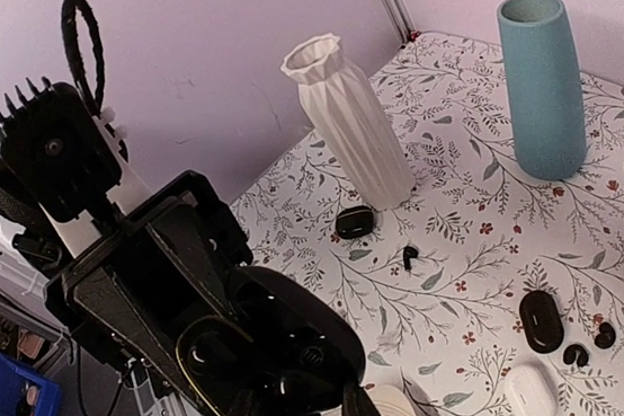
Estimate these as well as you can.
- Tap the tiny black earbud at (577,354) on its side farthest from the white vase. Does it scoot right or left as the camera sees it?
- Left
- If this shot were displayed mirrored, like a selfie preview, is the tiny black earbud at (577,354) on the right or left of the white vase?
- Left
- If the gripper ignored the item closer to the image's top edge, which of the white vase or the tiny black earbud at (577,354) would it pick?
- The tiny black earbud
